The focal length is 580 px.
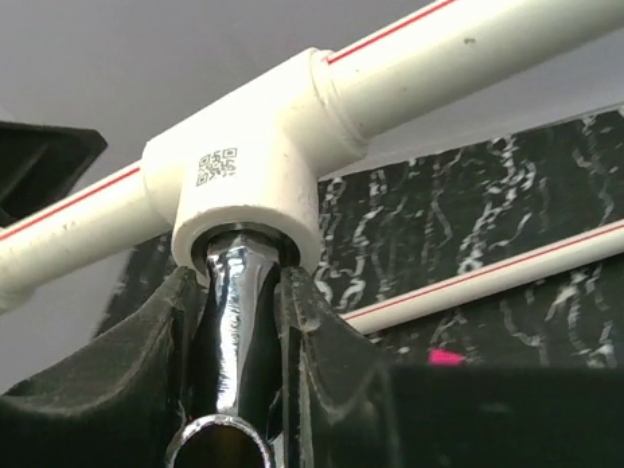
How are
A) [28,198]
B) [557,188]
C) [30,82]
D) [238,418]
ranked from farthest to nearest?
1. [30,82]
2. [557,188]
3. [28,198]
4. [238,418]

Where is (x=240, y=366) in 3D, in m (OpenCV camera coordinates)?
(-0.015, 0.027, 0.117)

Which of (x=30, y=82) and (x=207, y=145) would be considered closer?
(x=207, y=145)

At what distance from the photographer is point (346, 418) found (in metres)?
0.046

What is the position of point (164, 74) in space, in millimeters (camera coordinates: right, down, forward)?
(-188, -203, 723)

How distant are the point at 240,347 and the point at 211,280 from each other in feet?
0.073

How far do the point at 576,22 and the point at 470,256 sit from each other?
459 millimetres

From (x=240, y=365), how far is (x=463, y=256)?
0.496 metres

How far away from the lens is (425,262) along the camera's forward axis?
1.988 ft

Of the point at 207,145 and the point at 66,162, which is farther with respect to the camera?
the point at 66,162

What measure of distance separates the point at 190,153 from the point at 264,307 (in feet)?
0.185

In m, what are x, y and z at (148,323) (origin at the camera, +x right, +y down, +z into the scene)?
(-0.029, 0.016, 0.101)

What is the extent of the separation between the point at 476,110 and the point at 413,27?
0.538 metres

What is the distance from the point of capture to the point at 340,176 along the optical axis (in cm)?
76.0

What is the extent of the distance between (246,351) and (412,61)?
83 millimetres

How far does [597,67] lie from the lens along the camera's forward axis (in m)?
0.592

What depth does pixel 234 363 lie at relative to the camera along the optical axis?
0.118m

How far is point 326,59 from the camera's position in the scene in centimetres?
16.0

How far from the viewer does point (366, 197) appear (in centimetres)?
71.4

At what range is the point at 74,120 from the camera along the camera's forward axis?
0.825m

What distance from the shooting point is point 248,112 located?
161mm

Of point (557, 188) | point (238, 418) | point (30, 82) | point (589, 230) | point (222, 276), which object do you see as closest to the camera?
point (238, 418)

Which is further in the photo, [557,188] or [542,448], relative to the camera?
[557,188]
